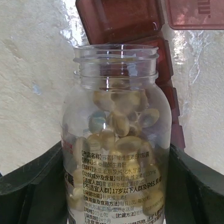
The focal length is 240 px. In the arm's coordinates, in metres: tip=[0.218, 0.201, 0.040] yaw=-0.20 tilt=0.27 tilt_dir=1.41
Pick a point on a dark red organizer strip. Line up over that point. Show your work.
Dark red organizer strip: at (124, 8)
Going straight down, the gripper lands at: (116, 141)
Gap right in the picture ~ 0.003 m
Gap up in the picture ~ 0.075 m
Picture right, in the arm's axes = (cos(yaw), sin(yaw)) = (cos(-0.20), sin(-0.20)) = (0.980, -0.199)
Picture up, in the arm's axes = (-sin(yaw), cos(yaw)) = (0.199, 0.980)
Move = gap right * picture right + gap up * picture up = 0.003 * (0.980, -0.199) + 0.075 * (0.199, 0.980) = (0.018, 0.073) m
New position = tip + move = (0.218, 0.201) + (0.018, 0.073) = (0.236, 0.274) m
Length of the move = sqrt(0.018**2 + 0.073**2) = 0.075 m
Lined up before moving (within 0.02 m)? 0.075 >= 0.02, so no
